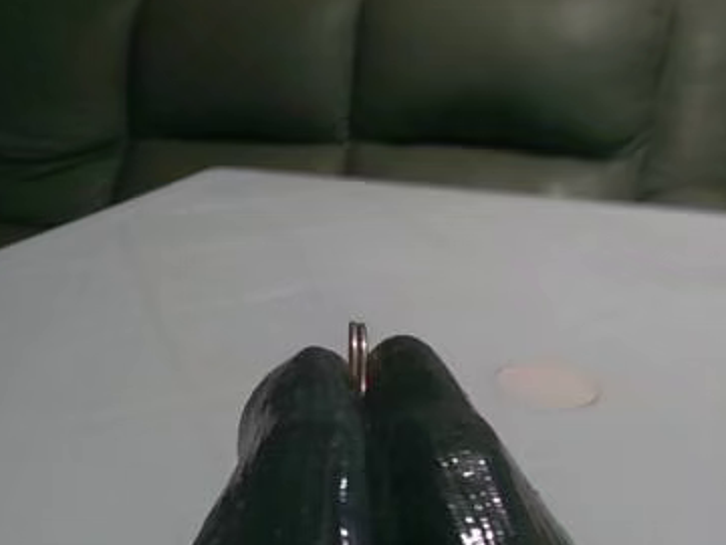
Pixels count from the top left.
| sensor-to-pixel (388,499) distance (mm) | 68 |
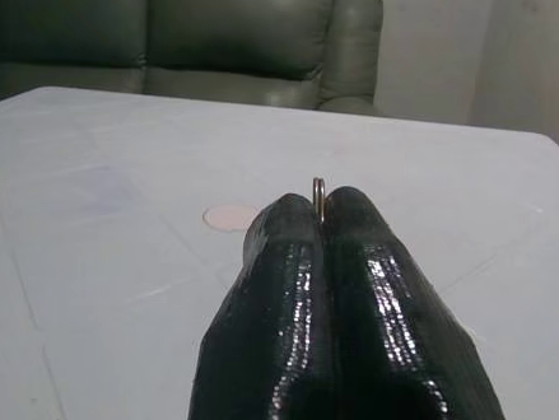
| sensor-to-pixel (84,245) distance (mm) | 354 |
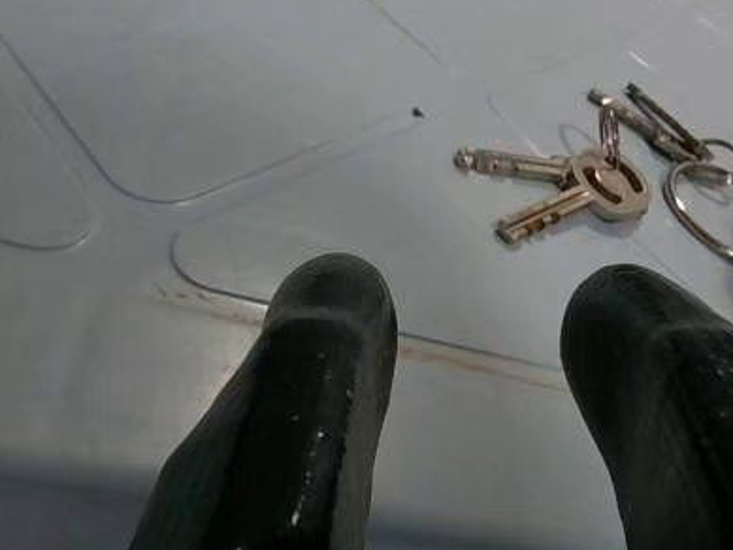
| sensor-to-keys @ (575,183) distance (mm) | 191 |
